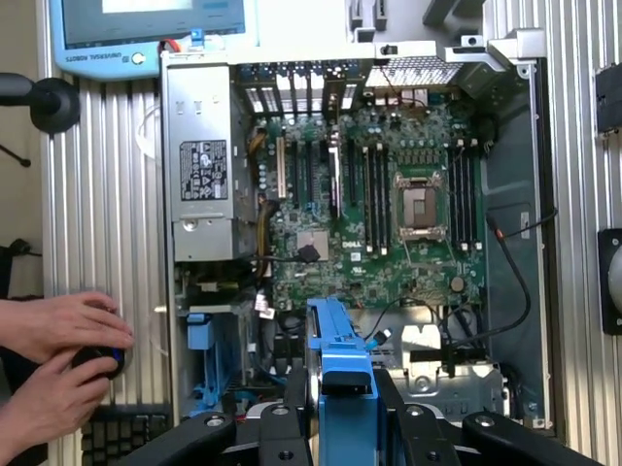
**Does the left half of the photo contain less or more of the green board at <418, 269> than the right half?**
less

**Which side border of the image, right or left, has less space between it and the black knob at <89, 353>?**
left

